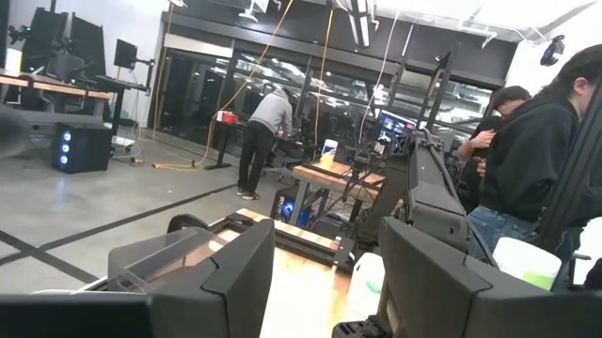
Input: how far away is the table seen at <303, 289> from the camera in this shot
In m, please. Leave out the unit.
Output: 0.64
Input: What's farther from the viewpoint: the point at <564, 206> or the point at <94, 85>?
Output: point at <94, 85>
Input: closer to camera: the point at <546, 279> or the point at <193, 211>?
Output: point at <546, 279>
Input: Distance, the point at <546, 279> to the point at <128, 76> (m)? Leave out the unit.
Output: 4.18
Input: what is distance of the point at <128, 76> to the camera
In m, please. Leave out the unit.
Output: 3.60
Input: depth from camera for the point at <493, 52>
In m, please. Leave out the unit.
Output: 3.90
